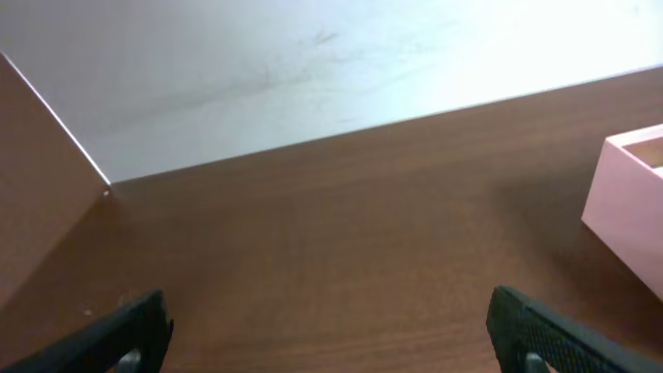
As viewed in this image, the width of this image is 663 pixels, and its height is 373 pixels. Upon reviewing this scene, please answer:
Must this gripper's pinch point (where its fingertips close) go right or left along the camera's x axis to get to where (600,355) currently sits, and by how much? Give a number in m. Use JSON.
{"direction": "right", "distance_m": 0.048}

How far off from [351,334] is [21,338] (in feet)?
1.391

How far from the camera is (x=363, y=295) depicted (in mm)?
344

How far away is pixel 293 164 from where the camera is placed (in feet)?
1.898

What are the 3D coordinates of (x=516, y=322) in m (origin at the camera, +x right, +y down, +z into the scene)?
(0.045, 0.033, 0.082)

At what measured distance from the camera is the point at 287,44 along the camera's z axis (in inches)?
20.91

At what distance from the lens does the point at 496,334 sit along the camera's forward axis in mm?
92

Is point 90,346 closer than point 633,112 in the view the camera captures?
Yes

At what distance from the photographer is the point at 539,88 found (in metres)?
0.565

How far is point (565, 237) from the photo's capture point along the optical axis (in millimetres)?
337

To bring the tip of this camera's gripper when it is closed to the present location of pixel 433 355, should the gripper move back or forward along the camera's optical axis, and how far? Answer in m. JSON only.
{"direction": "forward", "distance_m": 0.187}

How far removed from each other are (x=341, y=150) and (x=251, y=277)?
0.265 metres

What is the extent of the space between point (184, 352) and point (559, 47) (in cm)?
66.9

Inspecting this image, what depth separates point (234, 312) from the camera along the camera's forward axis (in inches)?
14.50

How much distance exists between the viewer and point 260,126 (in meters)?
0.618

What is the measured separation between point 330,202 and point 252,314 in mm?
182

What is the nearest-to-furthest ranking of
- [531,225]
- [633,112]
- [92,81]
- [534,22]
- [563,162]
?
[531,225], [563,162], [633,112], [534,22], [92,81]

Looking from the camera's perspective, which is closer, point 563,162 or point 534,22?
point 563,162

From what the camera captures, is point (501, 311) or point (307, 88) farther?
point (307, 88)

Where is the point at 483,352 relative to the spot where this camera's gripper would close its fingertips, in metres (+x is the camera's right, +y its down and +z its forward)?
(0.125, 0.102, 0.179)

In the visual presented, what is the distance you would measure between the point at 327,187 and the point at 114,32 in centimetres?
41.4

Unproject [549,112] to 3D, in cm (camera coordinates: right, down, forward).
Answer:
(32.9, -11.4, 50.6)

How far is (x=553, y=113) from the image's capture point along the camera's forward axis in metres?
0.504

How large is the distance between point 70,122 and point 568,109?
84.7 cm

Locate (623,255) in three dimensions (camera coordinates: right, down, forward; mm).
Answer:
(263, 62, 301)

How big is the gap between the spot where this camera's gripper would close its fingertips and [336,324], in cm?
25.3

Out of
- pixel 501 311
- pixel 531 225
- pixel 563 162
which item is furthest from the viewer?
pixel 563 162
